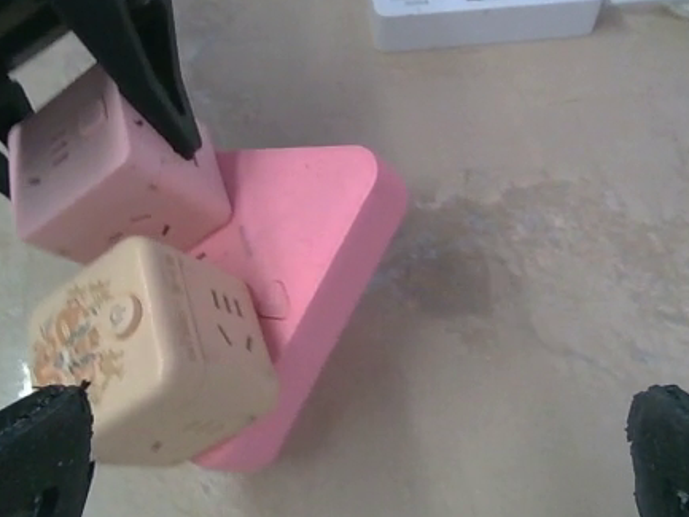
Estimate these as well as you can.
Would the left-right distance between the beige cube located at (155, 326) and the pink plug adapter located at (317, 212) start shrinking if the beige cube located at (155, 326) rolled toward the left of the picture?
No

Starting at the beige cube located at (155, 326) in the picture, which horizontal direction leads toward the pink plug adapter, left or right?
Right

Plotting raw top-origin pixel (x, y) centers on a standard y-up chart, which point sits nearer the chart's bottom, the pink plug adapter or the beige cube located at (155, 326)?
The pink plug adapter

If you scatter-plot the objects' pixel coordinates on matplotlib's default y-up axes without inverting them, which of the beige cube located at (155, 326) or the pink plug adapter is plotted higher?
The beige cube

